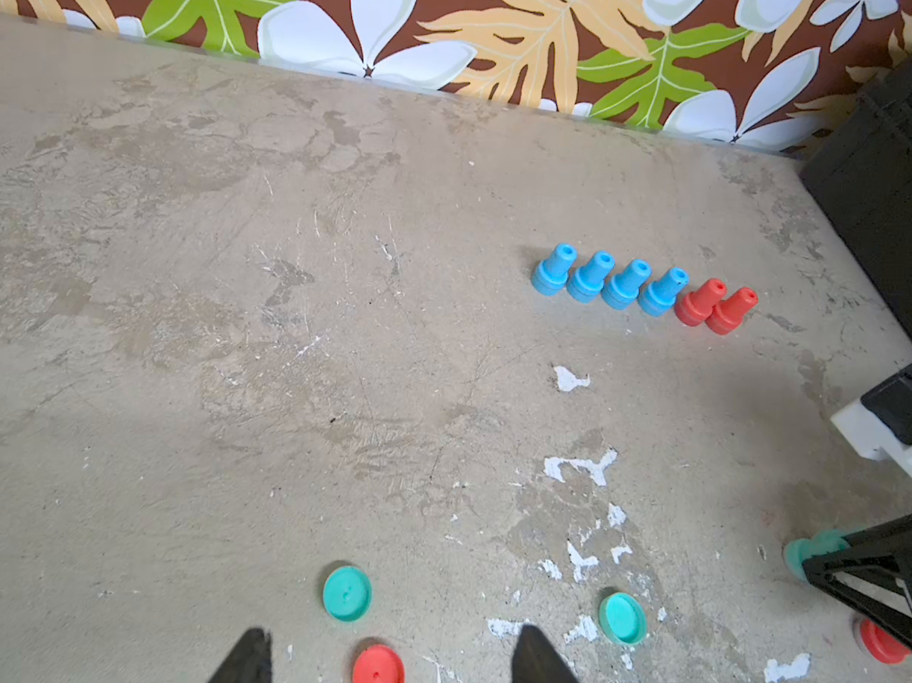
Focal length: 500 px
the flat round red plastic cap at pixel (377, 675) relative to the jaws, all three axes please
Left: 1.0 centimeters, then down: 15.6 centimeters, then forward: 10.1 centimeters
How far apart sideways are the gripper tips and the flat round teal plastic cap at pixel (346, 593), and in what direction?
Left: 2.7 centimeters
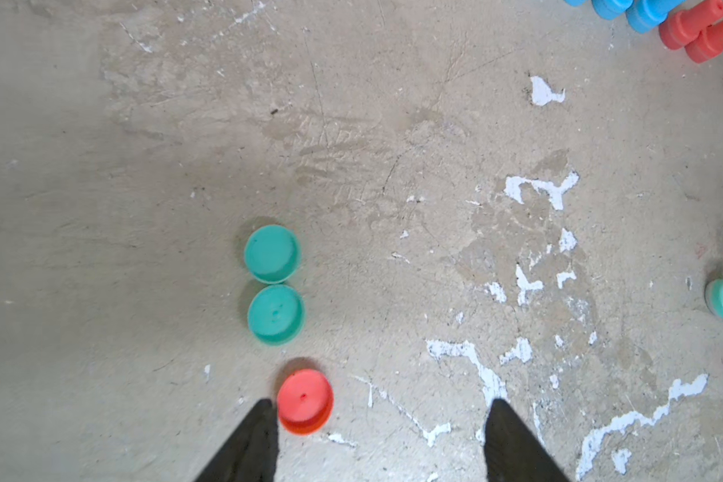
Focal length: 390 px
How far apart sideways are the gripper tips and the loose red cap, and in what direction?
Left: 3.8 centimeters
